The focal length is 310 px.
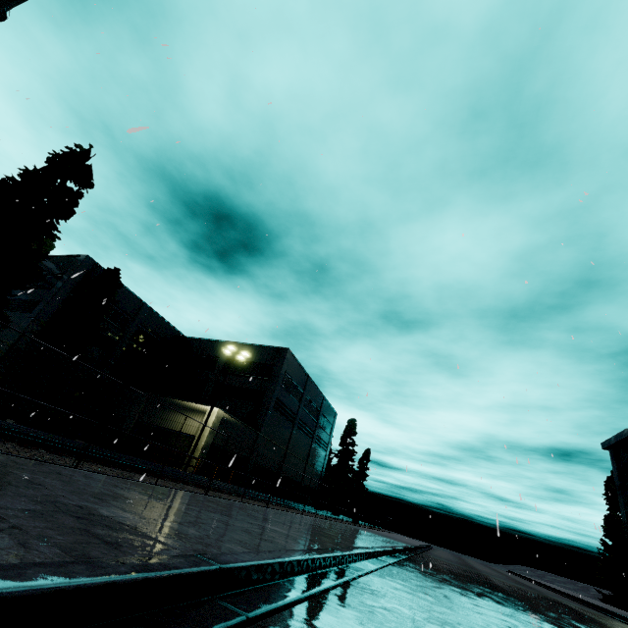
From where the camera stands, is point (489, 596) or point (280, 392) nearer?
point (489, 596)

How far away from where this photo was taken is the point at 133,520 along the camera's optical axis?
3.71 meters

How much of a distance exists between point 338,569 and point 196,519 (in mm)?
2899

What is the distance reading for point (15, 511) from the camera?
2674 mm

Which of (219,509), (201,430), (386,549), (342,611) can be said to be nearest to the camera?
(342,611)

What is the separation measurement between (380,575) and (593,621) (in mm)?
12396

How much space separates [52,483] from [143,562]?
3.17 meters

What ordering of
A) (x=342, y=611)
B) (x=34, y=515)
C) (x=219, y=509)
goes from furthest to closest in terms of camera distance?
(x=219, y=509), (x=342, y=611), (x=34, y=515)

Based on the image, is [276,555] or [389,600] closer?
[276,555]

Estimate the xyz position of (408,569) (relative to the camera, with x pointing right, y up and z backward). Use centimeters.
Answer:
(311, -838, -1030)

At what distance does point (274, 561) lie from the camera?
3.81 meters

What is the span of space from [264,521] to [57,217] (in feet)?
59.3

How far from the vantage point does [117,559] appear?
224cm

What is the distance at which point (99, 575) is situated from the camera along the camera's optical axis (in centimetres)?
190

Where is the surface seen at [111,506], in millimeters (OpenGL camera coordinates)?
(-2627, -2499, -4070)

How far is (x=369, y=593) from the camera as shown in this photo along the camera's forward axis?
5195 mm

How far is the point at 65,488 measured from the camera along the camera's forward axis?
4.33 metres

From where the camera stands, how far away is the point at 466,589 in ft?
32.6

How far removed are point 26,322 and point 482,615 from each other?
117 ft

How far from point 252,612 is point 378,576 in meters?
5.87

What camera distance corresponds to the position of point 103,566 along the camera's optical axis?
2.05 meters

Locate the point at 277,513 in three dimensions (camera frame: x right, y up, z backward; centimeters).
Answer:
(-145, -789, -1241)

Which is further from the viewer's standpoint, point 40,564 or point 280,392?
point 280,392
